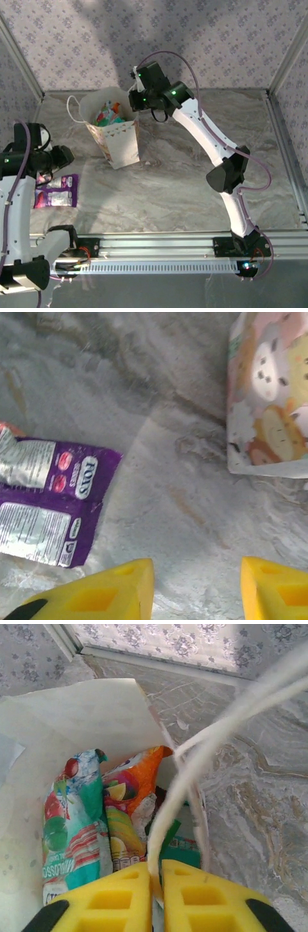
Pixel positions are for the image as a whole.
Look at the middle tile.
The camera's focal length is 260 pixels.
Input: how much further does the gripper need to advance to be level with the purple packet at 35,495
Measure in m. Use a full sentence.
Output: The forward distance from the fingertips along the approach axis to the purple packet at 35,495 is 0.151 meters.
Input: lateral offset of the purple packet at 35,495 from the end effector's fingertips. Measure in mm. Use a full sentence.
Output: With respect to the gripper tips, the lateral displacement of the purple packet at 35,495 is 157 millimeters left.
